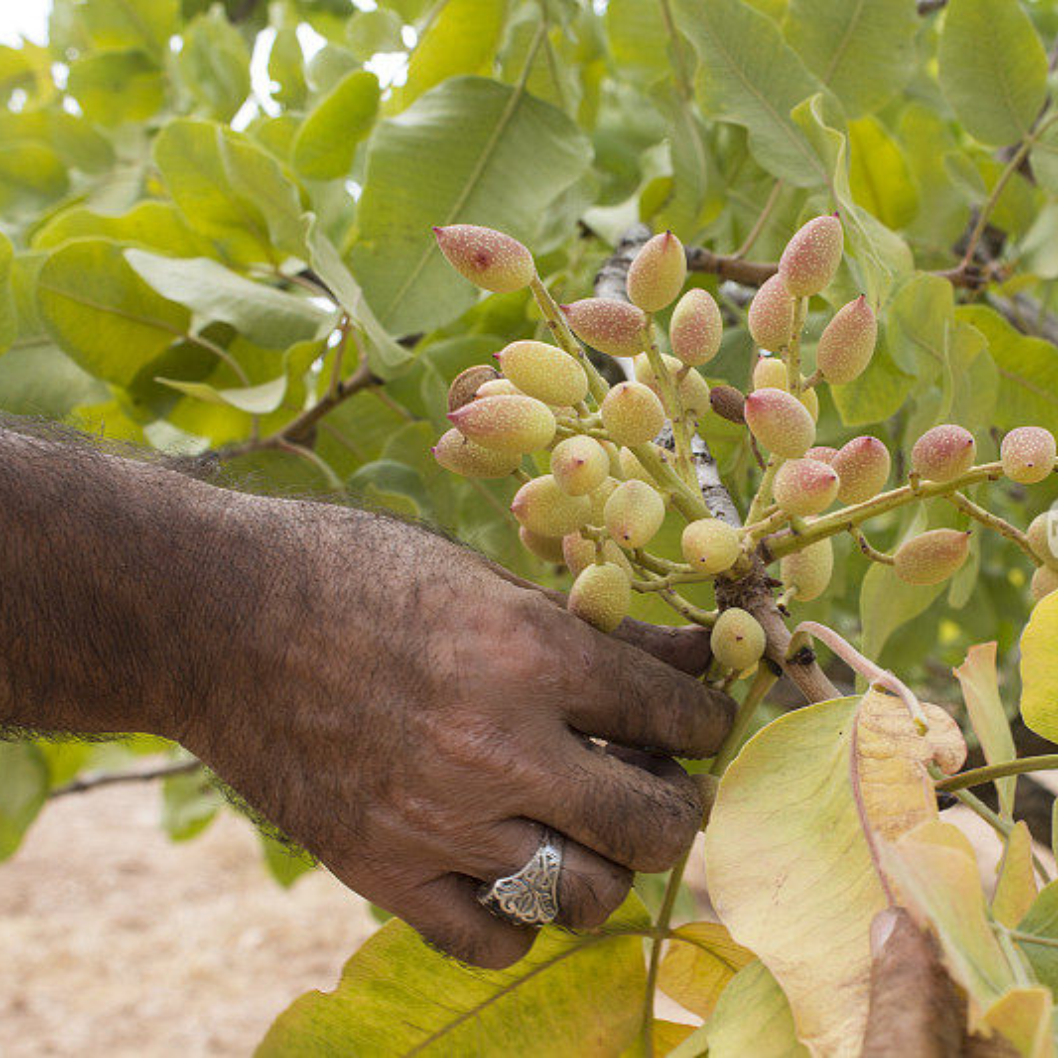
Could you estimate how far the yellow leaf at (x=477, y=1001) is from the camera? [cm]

38.9

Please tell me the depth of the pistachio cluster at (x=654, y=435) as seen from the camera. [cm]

36.0

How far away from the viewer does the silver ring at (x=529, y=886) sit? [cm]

36.9

